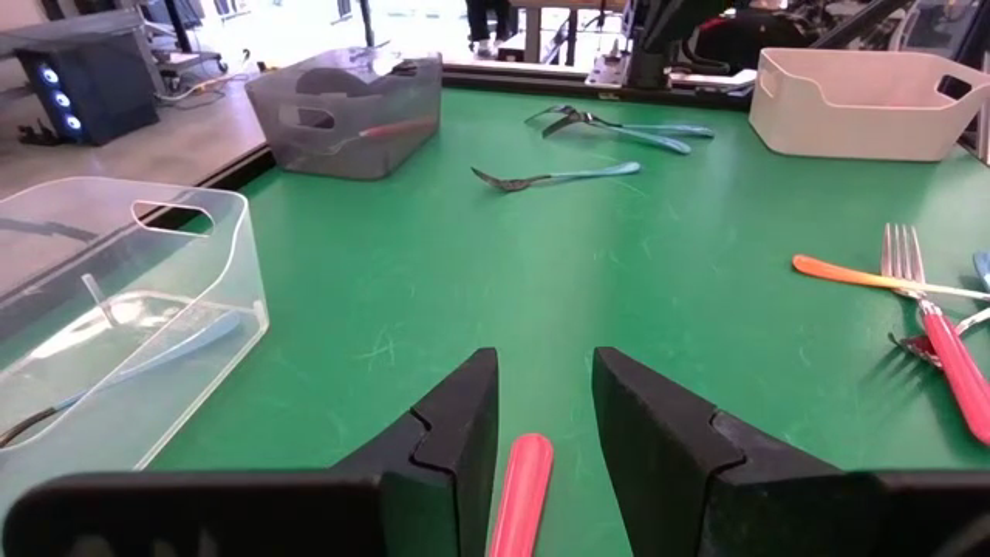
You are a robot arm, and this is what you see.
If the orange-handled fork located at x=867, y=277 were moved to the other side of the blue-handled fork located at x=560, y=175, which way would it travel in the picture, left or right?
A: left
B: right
A
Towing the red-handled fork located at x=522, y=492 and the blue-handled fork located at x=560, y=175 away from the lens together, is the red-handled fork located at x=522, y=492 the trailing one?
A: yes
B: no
A
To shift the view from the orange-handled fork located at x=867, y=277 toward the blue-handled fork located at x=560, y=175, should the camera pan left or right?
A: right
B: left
B
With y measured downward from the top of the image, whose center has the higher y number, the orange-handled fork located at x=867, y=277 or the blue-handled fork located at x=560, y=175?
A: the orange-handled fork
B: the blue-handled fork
A
